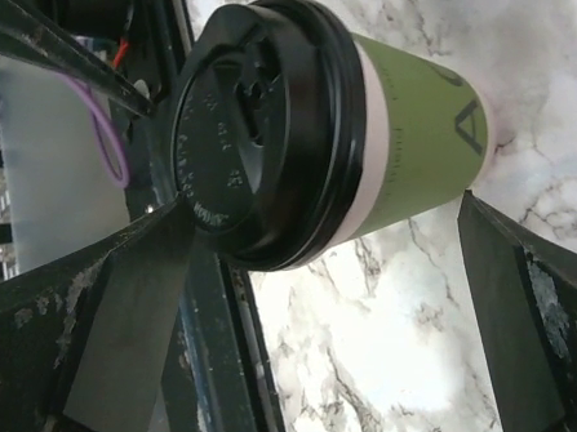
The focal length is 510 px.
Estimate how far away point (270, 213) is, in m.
0.139
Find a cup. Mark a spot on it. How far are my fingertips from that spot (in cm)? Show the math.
Where the fingertips would meet: at (324, 211), depth: about 14.9 cm
Cup: at (318, 134), depth: about 13.3 cm
Ahead = object depth - fingertip depth = 13.3 - 14.9 = -1.6 cm
Right of the fingertips: about -0.1 cm
Down from the fingertips: about -2.2 cm
Straight-line distance = sqrt(ahead^2 + right^2 + down^2) = sqrt((-1.6)^2 + (-0.1)^2 + (-2.2)^2) = 2.7 cm
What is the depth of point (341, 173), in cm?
13.5
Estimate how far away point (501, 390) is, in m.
0.111
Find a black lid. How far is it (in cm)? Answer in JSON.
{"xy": [269, 128], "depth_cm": 13.9}
